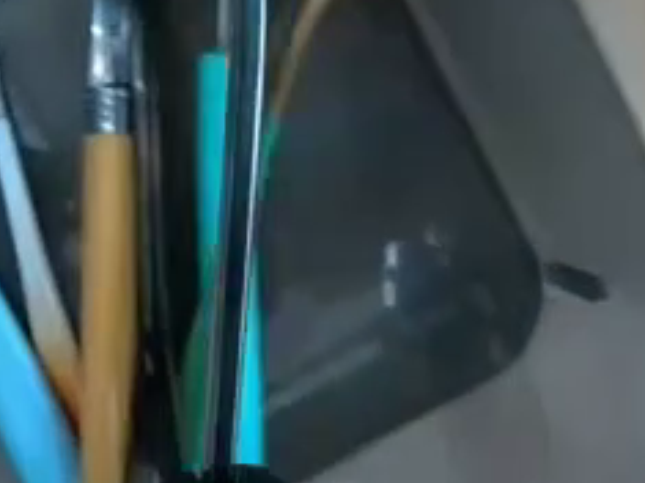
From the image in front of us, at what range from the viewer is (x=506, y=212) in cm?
21.0

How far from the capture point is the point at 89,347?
17.2 centimetres

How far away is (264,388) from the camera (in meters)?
0.21

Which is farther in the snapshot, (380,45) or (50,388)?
(380,45)

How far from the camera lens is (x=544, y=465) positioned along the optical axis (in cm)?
22.2

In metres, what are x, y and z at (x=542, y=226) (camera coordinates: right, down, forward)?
(0.046, -0.002, 0.212)

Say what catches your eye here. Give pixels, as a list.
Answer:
- thin dark handle (231, 443)

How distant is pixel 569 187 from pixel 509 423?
0.06m

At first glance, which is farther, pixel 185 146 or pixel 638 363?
pixel 638 363

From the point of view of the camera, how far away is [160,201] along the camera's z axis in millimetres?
181

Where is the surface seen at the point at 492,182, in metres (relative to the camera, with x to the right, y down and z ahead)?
(0.035, -0.012, 0.208)

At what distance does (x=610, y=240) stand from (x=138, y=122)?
0.11m

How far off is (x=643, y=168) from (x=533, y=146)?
0.080ft

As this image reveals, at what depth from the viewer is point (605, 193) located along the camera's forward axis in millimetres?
213

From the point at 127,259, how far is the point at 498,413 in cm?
9.7

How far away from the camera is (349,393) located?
21.1 centimetres

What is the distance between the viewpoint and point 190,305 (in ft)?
0.59
